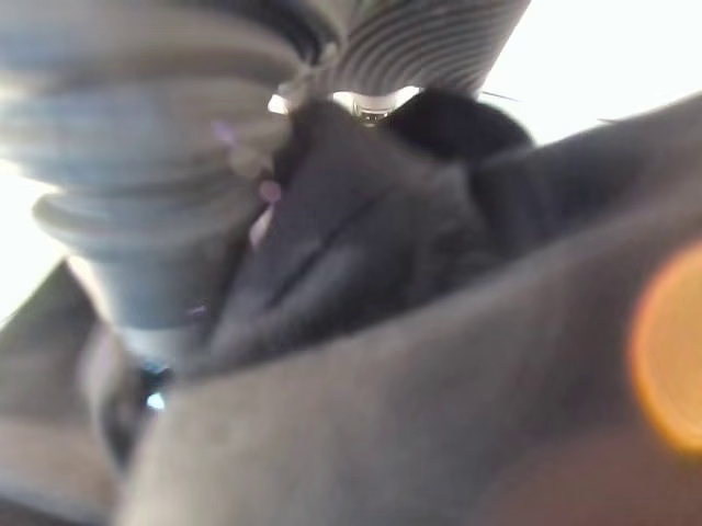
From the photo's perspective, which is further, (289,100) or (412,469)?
(289,100)

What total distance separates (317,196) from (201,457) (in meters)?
0.059

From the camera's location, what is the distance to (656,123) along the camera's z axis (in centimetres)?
7.2

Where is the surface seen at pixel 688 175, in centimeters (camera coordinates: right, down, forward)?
(6.9, -2.0, 6.6)

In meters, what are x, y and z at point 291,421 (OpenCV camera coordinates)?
(-0.008, 0.025, 0.061)

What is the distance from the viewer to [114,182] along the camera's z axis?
0.195 ft

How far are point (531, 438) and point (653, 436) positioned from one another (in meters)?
0.018

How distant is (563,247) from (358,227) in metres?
0.038

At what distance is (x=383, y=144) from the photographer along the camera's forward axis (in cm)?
7.5

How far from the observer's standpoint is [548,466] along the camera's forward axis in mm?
52

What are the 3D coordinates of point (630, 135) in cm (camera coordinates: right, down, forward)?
(6.1, -3.0, 7.1)

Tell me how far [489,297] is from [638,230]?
3.1 centimetres

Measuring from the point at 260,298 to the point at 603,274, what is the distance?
63 millimetres

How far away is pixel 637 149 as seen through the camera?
70 mm

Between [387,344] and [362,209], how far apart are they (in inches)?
1.06

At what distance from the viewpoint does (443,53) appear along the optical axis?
0.460 ft

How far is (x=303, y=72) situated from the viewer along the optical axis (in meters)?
0.070

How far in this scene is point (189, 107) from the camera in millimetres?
58

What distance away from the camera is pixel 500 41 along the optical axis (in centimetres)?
14.0
